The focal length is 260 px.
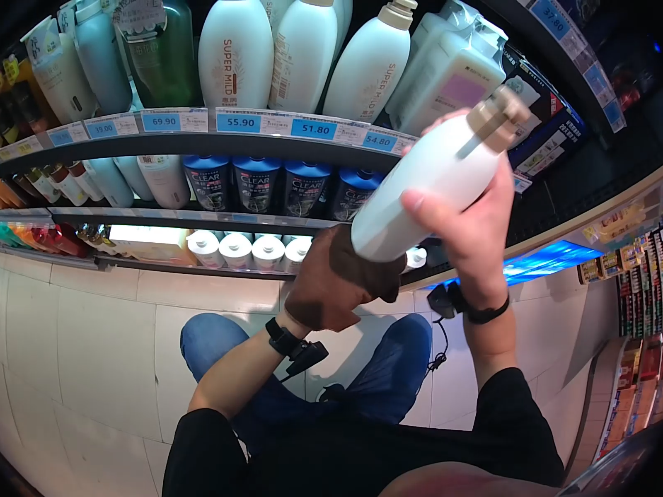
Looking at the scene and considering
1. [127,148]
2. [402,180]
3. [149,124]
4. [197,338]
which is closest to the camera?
[402,180]

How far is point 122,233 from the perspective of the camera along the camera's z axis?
51.5 centimetres

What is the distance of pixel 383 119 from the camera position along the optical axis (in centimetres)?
37.5

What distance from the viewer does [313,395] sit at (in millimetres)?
855

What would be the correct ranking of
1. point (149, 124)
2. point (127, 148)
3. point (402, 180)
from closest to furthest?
1. point (402, 180)
2. point (149, 124)
3. point (127, 148)

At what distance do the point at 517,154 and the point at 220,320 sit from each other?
61.0 centimetres

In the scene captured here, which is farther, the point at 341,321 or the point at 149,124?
the point at 341,321

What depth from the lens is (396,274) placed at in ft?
1.342

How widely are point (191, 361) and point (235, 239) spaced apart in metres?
0.354

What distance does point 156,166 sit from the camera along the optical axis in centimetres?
35.9

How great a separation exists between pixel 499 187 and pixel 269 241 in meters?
0.585

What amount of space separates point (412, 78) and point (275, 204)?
365mm

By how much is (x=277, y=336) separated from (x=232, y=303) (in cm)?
60.9

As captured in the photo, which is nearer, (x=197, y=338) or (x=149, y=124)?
(x=149, y=124)

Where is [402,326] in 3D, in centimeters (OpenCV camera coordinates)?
(21.7, 23.6, 73.0)

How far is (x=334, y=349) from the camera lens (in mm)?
926

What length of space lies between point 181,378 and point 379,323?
826 millimetres

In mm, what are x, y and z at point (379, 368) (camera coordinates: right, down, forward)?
(138, 341, 658)

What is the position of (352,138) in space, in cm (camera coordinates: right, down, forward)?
(2.9, -14.3, 31.0)

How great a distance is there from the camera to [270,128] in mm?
285

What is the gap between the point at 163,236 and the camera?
21.79 inches

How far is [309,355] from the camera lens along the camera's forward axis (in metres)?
0.372
